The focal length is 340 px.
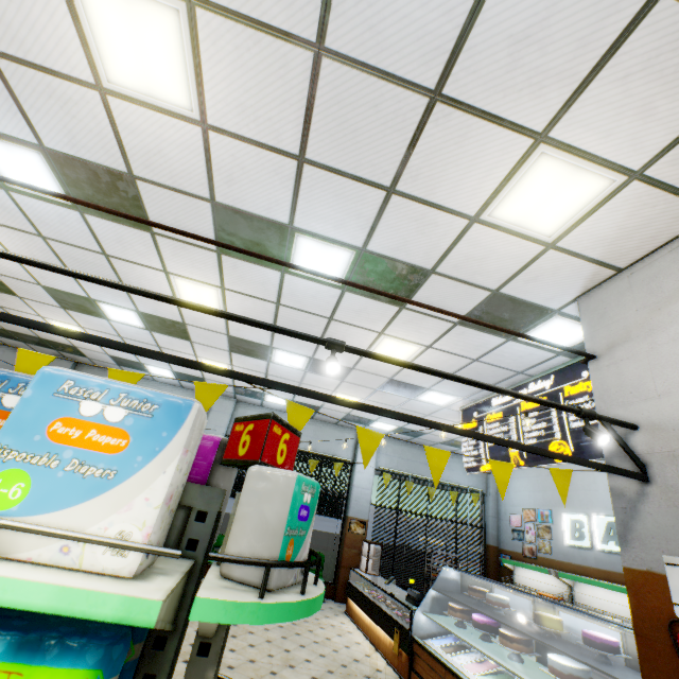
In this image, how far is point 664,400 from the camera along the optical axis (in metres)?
2.92

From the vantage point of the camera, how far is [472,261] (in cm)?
391

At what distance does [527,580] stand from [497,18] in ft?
41.8

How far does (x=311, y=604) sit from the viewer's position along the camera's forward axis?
1108mm

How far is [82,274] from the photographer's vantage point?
2.41 m

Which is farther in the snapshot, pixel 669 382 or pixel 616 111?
pixel 669 382

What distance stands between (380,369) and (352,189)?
438 centimetres

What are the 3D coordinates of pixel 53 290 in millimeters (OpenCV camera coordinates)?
(-5504, -950, 6535)

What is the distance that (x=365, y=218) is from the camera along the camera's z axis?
3627 mm

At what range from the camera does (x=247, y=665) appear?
198 inches

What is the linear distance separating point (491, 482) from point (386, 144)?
12.8 metres

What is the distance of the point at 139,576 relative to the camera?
0.95 m

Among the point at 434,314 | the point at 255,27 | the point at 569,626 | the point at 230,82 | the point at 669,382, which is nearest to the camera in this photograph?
the point at 255,27

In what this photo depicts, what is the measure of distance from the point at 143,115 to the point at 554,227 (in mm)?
3969

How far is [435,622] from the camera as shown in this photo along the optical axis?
5.43 metres

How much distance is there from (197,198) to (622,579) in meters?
11.3

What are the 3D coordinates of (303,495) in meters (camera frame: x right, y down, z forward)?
(-0.13, 0.58, 1.26)

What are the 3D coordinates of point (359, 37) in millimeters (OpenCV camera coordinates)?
(132, -2028, 2281)

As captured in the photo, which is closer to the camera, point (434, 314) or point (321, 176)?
point (321, 176)

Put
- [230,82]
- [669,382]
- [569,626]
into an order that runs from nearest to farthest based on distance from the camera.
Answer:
[230,82]
[669,382]
[569,626]

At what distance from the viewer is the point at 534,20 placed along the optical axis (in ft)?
6.75

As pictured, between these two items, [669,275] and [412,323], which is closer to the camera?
[669,275]

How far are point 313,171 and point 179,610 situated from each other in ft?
10.8
